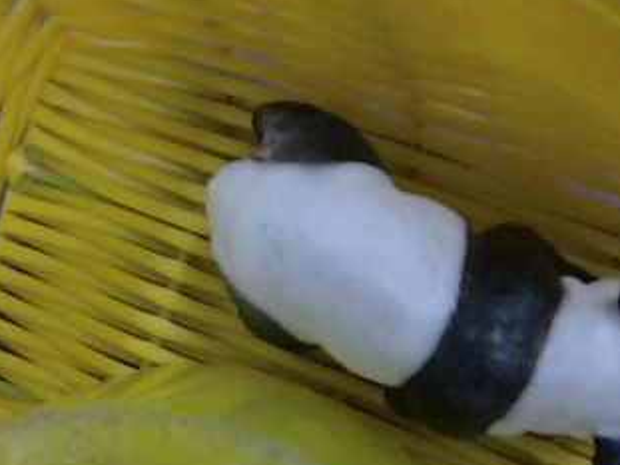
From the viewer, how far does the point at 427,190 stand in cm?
17.4

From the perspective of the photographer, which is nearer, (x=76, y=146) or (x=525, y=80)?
(x=525, y=80)

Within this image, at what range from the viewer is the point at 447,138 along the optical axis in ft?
0.552

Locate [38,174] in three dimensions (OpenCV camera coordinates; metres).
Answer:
(-0.054, -0.011, 0.183)

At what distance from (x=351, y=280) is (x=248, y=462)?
0.099 feet

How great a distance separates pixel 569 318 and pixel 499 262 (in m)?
0.013

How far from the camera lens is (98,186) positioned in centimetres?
18.2

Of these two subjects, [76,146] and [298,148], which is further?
[76,146]

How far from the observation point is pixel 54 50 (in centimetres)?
18.1

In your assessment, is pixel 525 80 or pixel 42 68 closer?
pixel 525 80

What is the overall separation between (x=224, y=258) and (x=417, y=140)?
1.89 inches

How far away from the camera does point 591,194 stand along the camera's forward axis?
16.6 centimetres

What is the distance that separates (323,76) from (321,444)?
0.068 metres

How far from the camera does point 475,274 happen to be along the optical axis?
0.437 feet

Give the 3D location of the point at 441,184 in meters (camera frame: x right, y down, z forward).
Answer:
(0.025, -0.009, 0.175)

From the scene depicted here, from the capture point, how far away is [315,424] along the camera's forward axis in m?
0.146

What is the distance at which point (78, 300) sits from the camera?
7.20 inches

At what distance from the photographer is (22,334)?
7.22 inches

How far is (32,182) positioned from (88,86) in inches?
0.87

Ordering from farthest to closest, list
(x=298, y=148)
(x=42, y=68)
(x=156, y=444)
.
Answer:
(x=42, y=68) > (x=298, y=148) > (x=156, y=444)

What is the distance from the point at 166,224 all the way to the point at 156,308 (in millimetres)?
17

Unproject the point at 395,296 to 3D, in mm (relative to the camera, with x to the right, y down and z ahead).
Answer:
(12, 9, 132)

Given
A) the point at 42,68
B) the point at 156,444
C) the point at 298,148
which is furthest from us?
the point at 42,68
